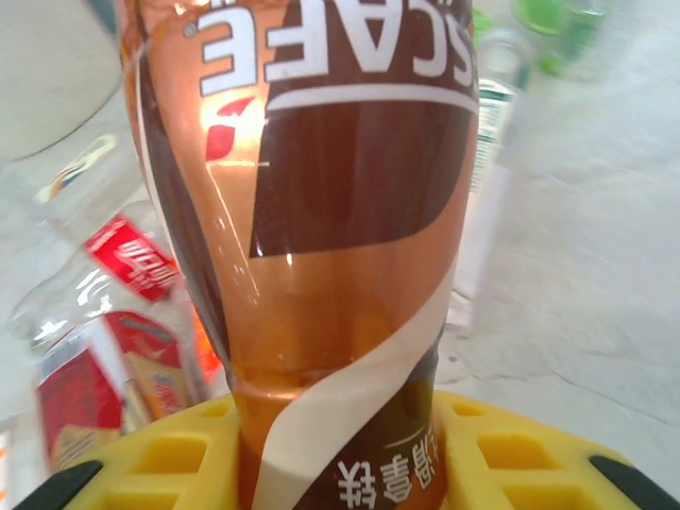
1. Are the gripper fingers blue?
No, the gripper fingers are yellow.
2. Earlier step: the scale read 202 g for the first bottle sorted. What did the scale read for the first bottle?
The scale read 202 g for the first bottle.
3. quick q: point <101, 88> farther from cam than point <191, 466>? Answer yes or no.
Yes
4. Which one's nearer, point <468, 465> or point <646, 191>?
Point <468, 465>
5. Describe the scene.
A yellow gripper holds an upside-down Nescafé bottle in front of the camera. Behind it, clear plastic bottles, some with red labels, lie on a pale grey surface, and there are green items near the top.
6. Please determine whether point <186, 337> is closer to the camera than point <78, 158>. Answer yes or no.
Yes
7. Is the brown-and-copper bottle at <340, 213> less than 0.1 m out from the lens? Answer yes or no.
Yes
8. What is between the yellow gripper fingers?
It is a brown and copper Nescafé bottle, held upside down.
